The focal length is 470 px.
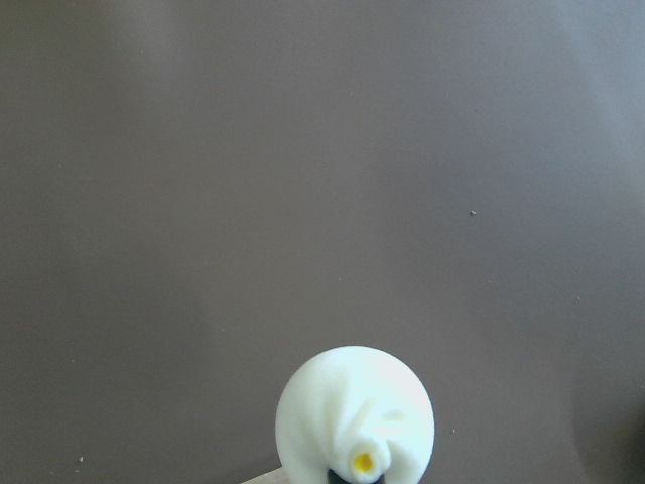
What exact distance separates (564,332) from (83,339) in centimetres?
30.3

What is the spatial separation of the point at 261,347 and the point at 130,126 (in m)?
0.157

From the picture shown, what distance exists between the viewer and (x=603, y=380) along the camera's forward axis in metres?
0.316

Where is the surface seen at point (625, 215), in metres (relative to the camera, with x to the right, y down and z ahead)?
(0.225, -0.022, 0.348)

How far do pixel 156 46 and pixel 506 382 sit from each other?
31.3 centimetres

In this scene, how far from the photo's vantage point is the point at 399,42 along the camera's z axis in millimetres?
340

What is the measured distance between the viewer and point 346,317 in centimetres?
29.1

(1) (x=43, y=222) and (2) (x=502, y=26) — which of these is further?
(2) (x=502, y=26)

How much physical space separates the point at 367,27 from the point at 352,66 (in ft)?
0.112

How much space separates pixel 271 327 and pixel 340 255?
0.203ft

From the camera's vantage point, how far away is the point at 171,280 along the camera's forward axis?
27.5cm

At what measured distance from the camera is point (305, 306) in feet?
0.944

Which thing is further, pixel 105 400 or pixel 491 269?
pixel 491 269

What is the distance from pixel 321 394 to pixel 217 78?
23.4 cm

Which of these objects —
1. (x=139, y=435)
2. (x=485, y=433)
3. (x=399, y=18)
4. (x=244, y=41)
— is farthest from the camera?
(x=399, y=18)

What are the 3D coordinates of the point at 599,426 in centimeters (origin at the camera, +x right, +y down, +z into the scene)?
(18.3, 12.0, 30.9)

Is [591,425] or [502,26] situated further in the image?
[502,26]

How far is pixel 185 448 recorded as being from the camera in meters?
0.258

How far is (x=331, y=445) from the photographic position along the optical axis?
135 mm

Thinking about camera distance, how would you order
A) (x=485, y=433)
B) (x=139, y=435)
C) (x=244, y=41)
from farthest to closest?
(x=244, y=41)
(x=485, y=433)
(x=139, y=435)

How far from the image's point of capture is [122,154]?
284mm

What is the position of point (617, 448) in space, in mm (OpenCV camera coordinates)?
(195, 135, 308)

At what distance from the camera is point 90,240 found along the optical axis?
0.887 ft
